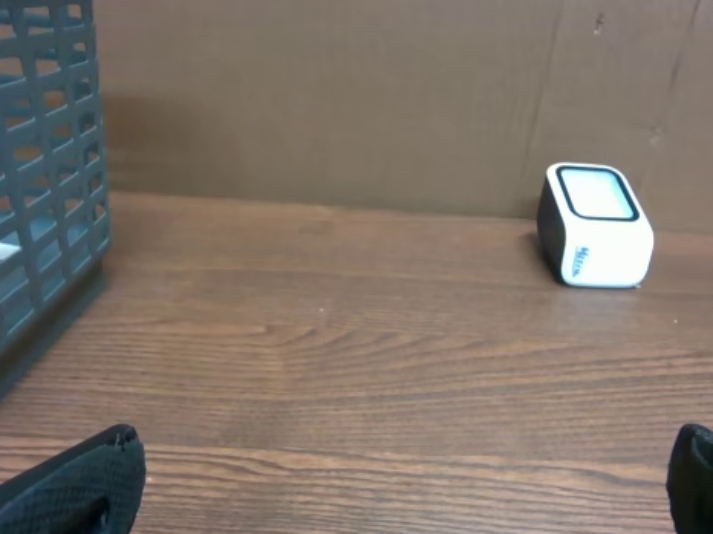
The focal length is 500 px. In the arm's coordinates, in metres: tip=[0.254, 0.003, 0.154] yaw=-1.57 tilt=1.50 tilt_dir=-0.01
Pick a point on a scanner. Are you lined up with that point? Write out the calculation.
Scanner: at (595, 228)
Going straight down, the gripper lands: below the image
Gap right in the image: about 0.198 m
Gap up in the image: about 0.361 m
Image right, in the arm's axes = (cos(yaw), sin(yaw)) = (cos(-1.57), sin(-1.57)) = (0.001, -1.000)
Image up, in the arm's axes = (-sin(yaw), cos(yaw)) = (1.000, 0.001)
Move = gap right * image right + gap up * image up = 0.198 * (0.001, -1.000) + 0.361 * (1.000, 0.001) = (0.361, -0.198) m
Goal = tip + move = (0.254, 0.003) + (0.361, -0.198) = (0.615, -0.195) m
Length of the move = sqrt(0.361^2 + (-0.198)^2) = 0.412 m
Lined up (within 0.02 m)? 0.412 >= 0.02, so no
